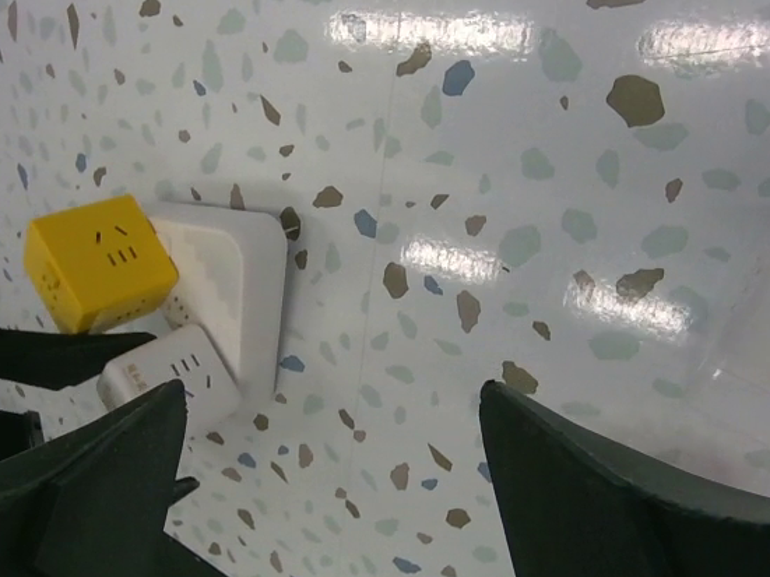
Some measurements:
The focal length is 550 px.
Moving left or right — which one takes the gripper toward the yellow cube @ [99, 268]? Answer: Left
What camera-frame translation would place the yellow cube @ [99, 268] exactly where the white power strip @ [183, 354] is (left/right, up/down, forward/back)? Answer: 4.1 centimeters to the right, then 4.6 centimeters down, then 1.5 centimeters forward
